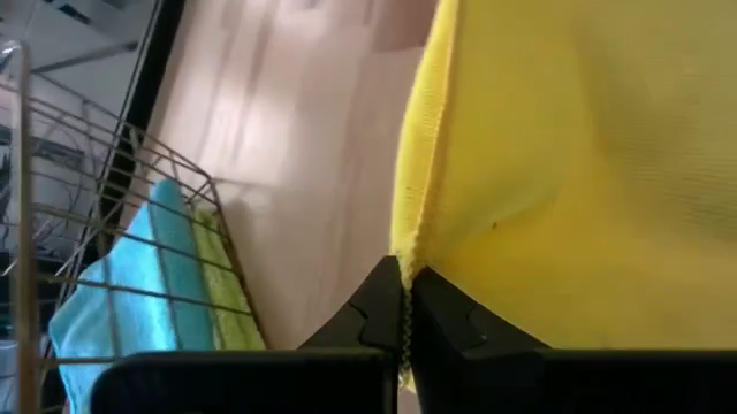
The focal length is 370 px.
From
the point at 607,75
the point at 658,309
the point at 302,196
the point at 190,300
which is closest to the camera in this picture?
the point at 658,309

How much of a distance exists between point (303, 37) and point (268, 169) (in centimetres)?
9.7

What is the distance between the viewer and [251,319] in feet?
0.70

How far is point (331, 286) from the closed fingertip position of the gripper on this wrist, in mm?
95

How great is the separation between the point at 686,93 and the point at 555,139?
4.4 cm

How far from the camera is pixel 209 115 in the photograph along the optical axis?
0.30 metres

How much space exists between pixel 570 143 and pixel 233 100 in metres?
0.24

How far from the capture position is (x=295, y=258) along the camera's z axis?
8.42 inches

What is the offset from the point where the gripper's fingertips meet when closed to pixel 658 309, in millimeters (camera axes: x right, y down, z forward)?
(84, 14, 12)

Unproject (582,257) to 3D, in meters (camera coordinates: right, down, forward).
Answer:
(0.077, 0.017, 0.135)

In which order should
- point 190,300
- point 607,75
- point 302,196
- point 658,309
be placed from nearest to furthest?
point 658,309 < point 607,75 < point 190,300 < point 302,196

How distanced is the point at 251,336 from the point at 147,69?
289 millimetres

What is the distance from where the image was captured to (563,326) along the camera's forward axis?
0.433ft

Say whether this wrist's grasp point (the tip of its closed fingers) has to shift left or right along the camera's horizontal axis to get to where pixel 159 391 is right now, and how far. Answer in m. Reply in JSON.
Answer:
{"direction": "left", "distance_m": 0.030}

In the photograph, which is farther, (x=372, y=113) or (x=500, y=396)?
(x=372, y=113)

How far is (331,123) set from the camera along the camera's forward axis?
225 millimetres

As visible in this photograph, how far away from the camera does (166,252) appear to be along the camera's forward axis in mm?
216

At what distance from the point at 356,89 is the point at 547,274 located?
5.80 inches

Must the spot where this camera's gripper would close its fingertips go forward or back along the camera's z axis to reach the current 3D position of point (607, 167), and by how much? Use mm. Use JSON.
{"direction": "forward", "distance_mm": 29}

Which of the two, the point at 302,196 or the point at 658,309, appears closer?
the point at 658,309

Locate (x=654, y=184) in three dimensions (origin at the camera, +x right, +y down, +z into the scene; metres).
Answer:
(0.099, -0.009, 0.129)

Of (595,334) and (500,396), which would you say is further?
(595,334)

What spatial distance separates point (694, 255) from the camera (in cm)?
12.0

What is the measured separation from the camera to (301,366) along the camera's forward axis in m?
0.03

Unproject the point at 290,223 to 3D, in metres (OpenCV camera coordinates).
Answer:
(-0.048, 0.008, 0.223)

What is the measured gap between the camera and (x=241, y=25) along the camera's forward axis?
0.996 ft

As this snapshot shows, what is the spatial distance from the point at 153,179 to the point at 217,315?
17.1 centimetres
